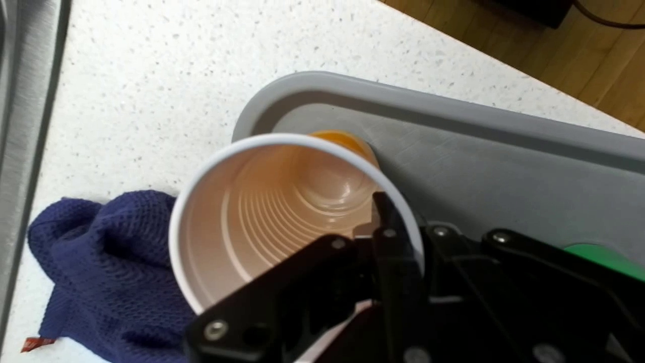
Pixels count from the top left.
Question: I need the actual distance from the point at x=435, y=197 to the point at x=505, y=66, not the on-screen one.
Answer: about 90 mm

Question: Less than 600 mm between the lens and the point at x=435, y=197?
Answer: yes

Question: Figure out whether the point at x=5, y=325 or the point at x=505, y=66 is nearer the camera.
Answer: the point at x=505, y=66

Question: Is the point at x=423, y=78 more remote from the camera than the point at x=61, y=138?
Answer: no

